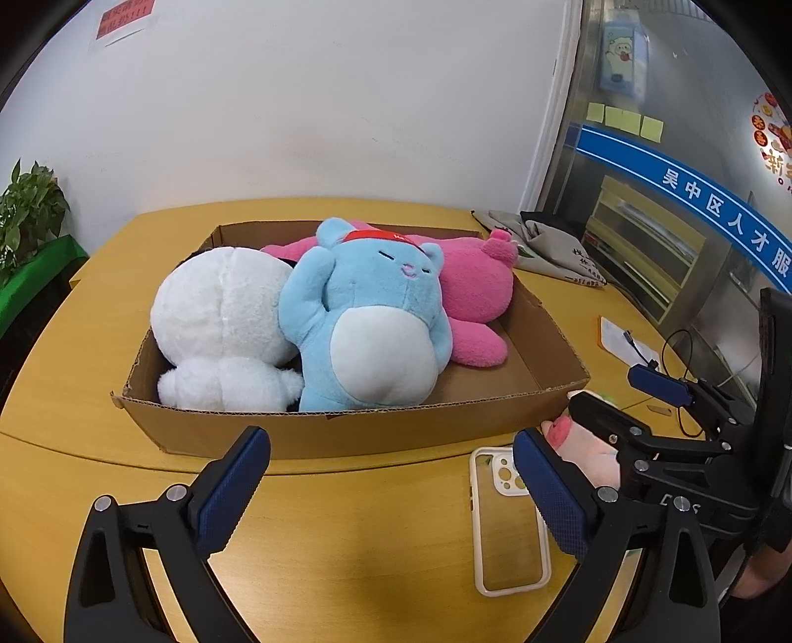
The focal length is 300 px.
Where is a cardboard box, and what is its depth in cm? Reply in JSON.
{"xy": [471, 402], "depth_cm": 23.1}
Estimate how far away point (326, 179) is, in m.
0.776
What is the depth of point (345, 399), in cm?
23.3
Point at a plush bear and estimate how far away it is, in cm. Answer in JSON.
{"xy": [361, 311], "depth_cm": 23.5}
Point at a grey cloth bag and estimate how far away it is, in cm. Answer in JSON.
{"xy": [548, 251], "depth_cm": 64.8}
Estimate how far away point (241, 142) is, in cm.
62.6
